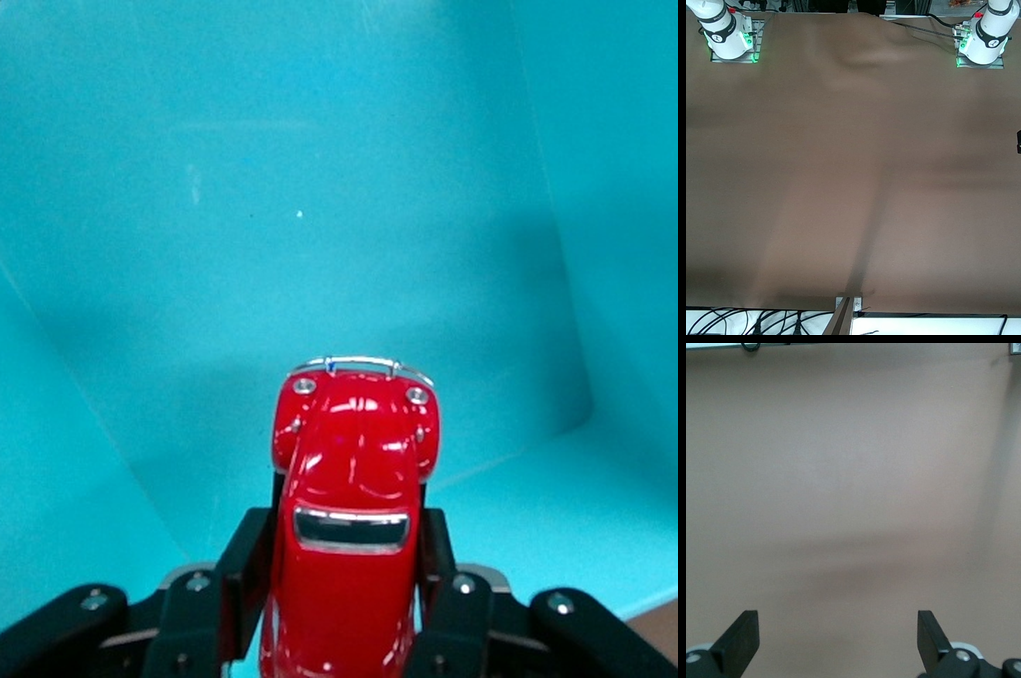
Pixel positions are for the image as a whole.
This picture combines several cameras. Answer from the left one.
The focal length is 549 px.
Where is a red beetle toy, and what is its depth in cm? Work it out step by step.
Position in the image: (353, 530)
Edges: (277, 514), (417, 523)
Apparent size = sqrt((417 - 277)^2 + (523 - 514)^2) = 140 px
Actual size: about 3.4 cm
Depth = focal length * actual size / apparent size = 549 * 3.4 / 140 = 13.3 cm
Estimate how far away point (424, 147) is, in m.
0.21
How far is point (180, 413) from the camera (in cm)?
22.4
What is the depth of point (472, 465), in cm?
26.2
